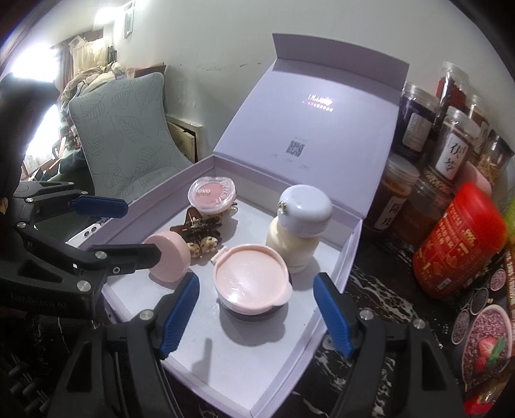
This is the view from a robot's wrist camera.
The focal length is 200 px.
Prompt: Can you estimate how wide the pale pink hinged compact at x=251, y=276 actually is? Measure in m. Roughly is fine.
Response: about 0.06 m

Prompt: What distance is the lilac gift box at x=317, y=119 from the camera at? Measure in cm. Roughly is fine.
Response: about 23 cm

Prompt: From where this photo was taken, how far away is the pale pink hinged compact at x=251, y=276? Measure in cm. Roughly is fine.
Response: about 15 cm

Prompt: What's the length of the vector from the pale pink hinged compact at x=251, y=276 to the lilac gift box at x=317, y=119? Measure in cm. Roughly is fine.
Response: about 21 cm

